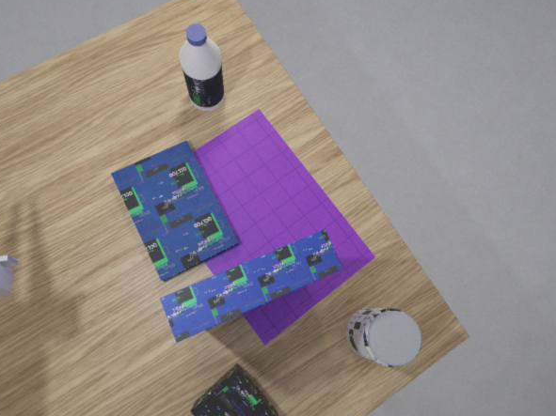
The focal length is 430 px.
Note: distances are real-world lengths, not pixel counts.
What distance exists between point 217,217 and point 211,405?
0.999ft

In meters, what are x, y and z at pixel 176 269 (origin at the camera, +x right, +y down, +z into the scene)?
(-0.174, 0.107, 0.735)

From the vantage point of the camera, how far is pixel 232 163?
80.6cm

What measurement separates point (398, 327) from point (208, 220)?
1.192 feet

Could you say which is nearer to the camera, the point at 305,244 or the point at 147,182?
the point at 305,244

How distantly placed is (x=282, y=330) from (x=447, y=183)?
4.359 feet

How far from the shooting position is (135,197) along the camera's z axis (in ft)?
2.486

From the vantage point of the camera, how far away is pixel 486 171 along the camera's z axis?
6.053ft

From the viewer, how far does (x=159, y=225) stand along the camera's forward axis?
750 mm

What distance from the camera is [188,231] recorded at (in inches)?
29.59

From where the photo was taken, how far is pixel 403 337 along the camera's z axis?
2.030ft

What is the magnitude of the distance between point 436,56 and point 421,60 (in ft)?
0.252

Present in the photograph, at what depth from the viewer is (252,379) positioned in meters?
0.723

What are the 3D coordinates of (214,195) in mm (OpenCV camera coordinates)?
(-113, -22, 771)

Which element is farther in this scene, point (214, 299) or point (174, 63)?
point (174, 63)

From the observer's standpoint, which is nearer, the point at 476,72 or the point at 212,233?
the point at 212,233

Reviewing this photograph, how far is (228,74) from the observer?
0.847 metres
